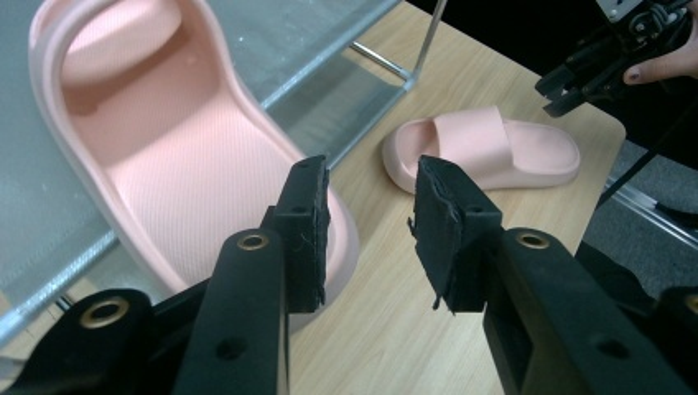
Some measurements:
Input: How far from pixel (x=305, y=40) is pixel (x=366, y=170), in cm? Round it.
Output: 20 cm
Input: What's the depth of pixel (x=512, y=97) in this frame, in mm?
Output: 530 mm
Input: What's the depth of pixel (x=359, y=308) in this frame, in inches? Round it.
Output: 14 in
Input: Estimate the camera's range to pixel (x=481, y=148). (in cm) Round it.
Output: 39 cm
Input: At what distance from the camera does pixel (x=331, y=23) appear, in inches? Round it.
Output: 11 in
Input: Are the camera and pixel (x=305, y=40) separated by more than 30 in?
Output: No
